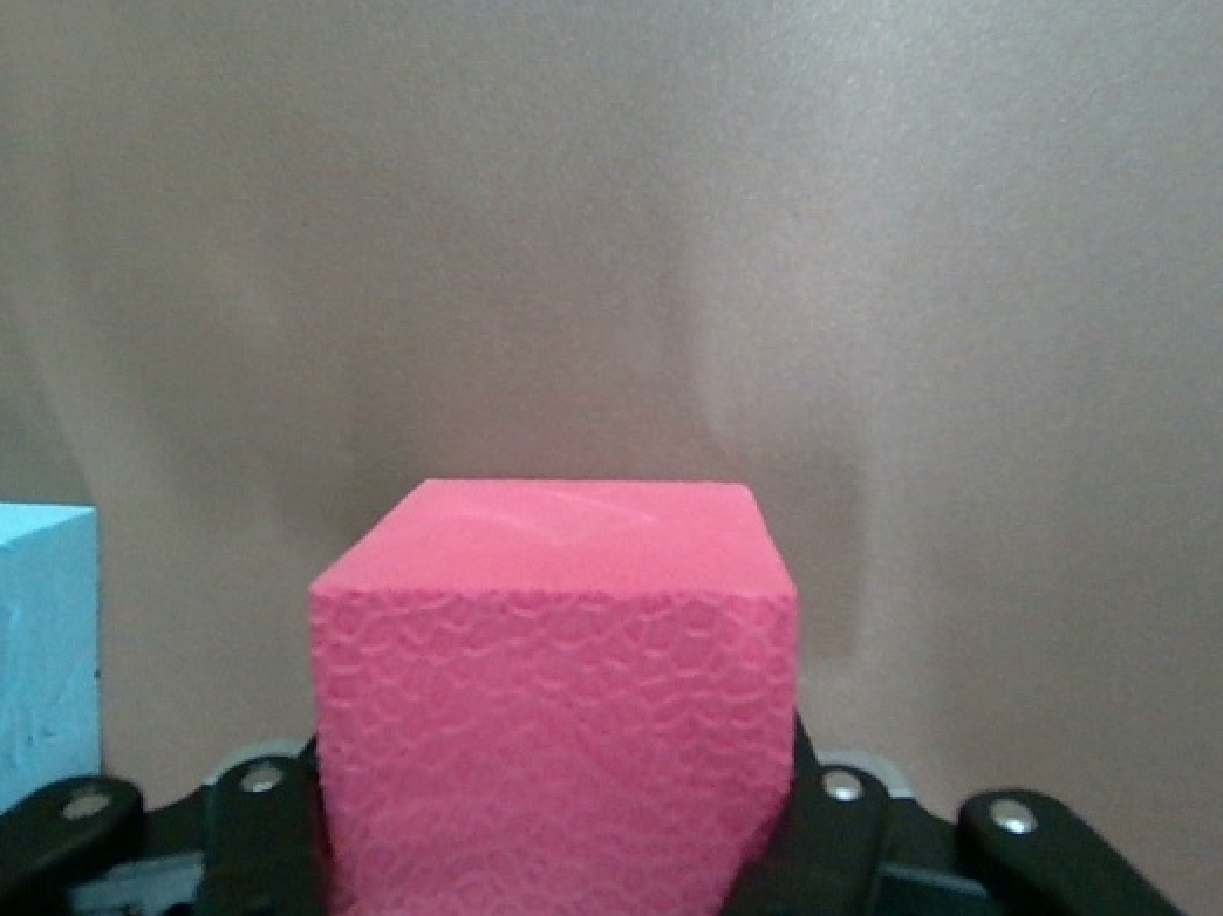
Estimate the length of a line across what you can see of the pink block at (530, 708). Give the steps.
Actual size ≈ 5.3 cm
Opposite edges: (319, 708), (793, 708)
Size in pixels = 793 - 319 = 474 px
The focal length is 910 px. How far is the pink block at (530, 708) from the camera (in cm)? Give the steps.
Distance from the camera = focal length × actual size / size in pixels = 910 × 5.3 / 474 = 10.2 cm
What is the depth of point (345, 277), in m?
0.163
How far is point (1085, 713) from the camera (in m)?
0.164
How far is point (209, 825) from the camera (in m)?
0.105
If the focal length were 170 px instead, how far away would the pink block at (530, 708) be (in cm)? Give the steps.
Distance from the camera = focal length × actual size / size in pixels = 170 × 5.3 / 474 = 1.9 cm
